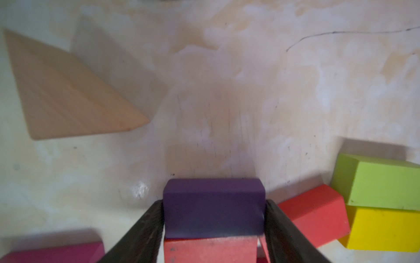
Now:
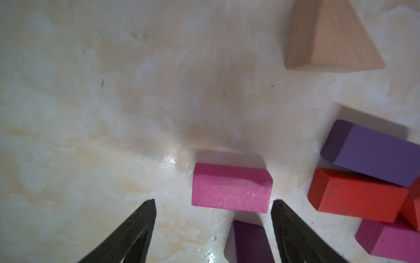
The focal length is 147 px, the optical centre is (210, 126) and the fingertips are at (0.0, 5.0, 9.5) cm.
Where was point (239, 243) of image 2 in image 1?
out of view
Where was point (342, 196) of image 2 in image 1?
[182, 260]
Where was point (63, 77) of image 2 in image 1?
out of view
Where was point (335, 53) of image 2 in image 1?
[56, 125]
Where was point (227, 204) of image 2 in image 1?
out of view
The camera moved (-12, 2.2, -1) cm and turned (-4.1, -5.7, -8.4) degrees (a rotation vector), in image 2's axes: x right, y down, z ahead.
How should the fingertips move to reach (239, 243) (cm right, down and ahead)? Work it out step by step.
Same point in image 1: out of view, so can't triangulate
Depth by eye: about 11.8 cm
Right of the camera: about 2.3 cm
Down from the camera: about 8.8 cm
From the fingertips = (right, down, depth) - fingertips = (2.3, 8.8, 11.8) - (0.0, 5.0, 9.5) = (2.3, 3.8, 2.3) cm
Would closing now pinch that exact spot? no
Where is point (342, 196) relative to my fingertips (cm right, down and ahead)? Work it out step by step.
Same point in image 1: (182, 260)
Lens distortion: small
With the camera's turn undone = (182, 260) rotated by (4.1, 5.7, 8.4) degrees = (181, 236)
Shift in x = 181 - 342 = -161 px
Pixels from centre = 181 - 210 = -29 px
Depth = (focal length * move right - pixels from centre * move ahead) / shift = (147 * (-12) - (-29) * (-1)) / (-161) = (-1764 - 29) / (-161) = -1793 / (-161) = 11.1 cm
Right of the camera: about 9.9 cm
Down from the camera: about 5.0 cm
From the fingertips = (right, down, depth) - fingertips = (9.9, 5.0, 11.1) - (0.0, 5.0, 9.5) = (9.9, 0.0, 1.6) cm
Would closing now pinch that exact spot? no
